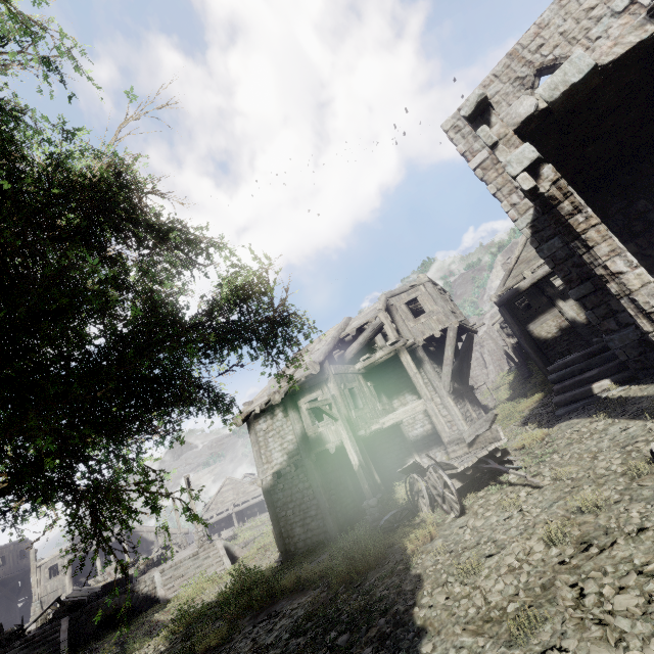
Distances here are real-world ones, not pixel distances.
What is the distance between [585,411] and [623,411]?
1.85 metres

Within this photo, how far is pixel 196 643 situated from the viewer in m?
8.58

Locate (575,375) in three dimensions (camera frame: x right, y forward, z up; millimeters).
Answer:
(8733, 11477, -1704)

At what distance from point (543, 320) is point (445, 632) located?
20.4 metres

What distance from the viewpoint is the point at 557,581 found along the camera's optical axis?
3.77m

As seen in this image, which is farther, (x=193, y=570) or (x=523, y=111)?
(x=193, y=570)

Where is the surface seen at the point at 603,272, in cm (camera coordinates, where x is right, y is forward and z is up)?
(497, 588, 98)

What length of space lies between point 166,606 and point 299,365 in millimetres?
19981

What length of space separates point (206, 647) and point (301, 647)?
4.20 m

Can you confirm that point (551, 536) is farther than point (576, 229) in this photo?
No

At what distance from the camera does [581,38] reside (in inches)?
382

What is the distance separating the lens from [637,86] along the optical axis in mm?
6344

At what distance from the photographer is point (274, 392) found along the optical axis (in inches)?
539

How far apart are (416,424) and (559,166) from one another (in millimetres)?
11773

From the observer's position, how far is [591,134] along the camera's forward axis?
7.19 metres

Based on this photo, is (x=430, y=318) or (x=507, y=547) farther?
(x=430, y=318)

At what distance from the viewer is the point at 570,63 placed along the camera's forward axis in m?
5.57

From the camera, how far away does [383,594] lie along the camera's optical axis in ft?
19.3

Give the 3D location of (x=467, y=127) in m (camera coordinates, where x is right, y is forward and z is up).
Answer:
(5.24, 12.19, 7.45)

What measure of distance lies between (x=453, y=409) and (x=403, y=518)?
676 centimetres

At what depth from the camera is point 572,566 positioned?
396cm

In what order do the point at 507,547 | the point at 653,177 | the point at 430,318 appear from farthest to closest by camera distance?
the point at 430,318, the point at 653,177, the point at 507,547

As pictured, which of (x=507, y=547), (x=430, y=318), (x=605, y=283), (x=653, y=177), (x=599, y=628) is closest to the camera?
(x=599, y=628)
